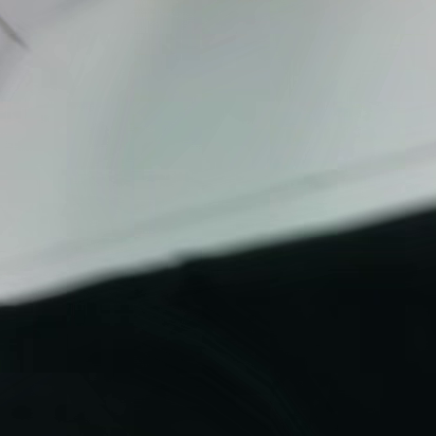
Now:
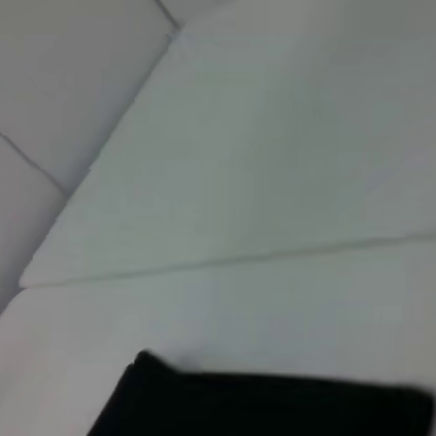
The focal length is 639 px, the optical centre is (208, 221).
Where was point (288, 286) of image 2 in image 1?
[103, 261]
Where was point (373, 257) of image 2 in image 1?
[173, 229]
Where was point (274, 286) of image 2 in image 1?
[92, 263]
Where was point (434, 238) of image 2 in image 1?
[220, 208]
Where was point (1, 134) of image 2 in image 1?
out of view
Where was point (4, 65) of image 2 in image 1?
out of view
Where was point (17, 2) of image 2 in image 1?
out of view
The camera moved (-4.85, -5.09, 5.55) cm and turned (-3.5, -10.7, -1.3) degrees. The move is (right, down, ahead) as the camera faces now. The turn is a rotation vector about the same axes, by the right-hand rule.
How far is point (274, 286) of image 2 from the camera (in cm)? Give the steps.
Match in image 1: (92, 263)
Lens distortion: small
Without the rotation = (92, 263) rotated by (3.5, 10.7, 1.3) degrees = (212, 222)
Shift in y = 222 - 286 = -64 px
Pixels from centre = 222 - 221 = 1 px
Depth = (focal length * move down - pixels from centre * move ahead) / shift = (639 * (-5.09) - 1 * 5.55) / (-64) = (-3252.51 - 5.55) / (-64) = -3258.06 / (-64) = 50.9 cm
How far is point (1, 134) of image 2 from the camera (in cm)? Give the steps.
Match in image 1: out of view, so can't triangulate
Estimated depth ≈ 94.3 cm
